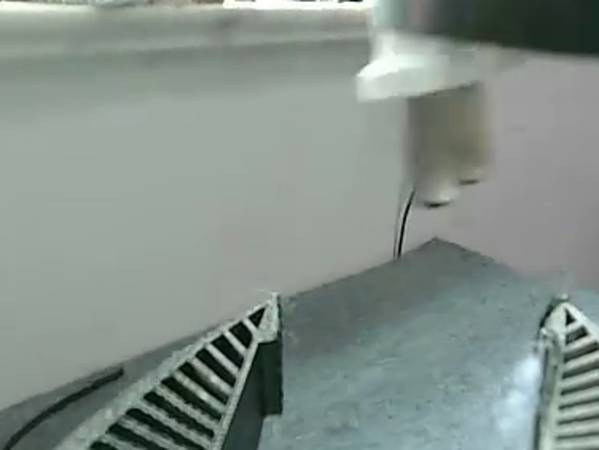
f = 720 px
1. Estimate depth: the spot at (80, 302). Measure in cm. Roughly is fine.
54 cm from the camera.
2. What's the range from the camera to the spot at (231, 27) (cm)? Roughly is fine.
About 55 cm from the camera.
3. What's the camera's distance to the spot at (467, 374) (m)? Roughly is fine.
Approximately 0.56 m.
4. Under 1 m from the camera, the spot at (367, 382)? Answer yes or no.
yes
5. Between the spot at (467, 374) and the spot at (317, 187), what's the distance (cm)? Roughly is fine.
I'd say 23 cm.
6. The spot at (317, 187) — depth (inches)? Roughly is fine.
Its depth is about 27 in.
